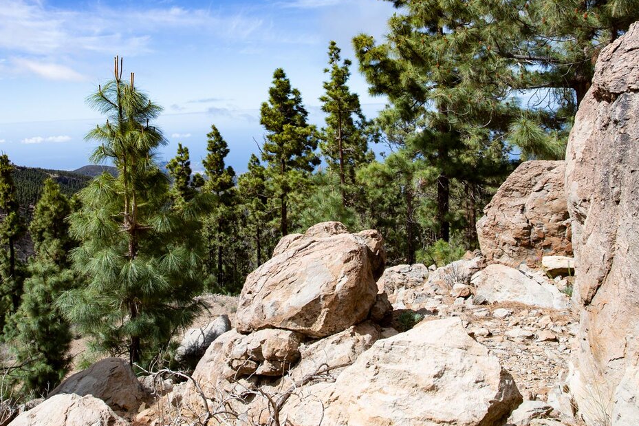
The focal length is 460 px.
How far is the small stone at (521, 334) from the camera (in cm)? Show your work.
Opposite edges: (505, 332), (534, 336)
Actual size ≈ 37.4 cm
Size in pixels = sqrt((534 - 505)^2 + (336 - 332)^2) = 29 px
Depth = focal length * actual size / size in pixels = 460 * 37.4 / 29 = 593.2 cm
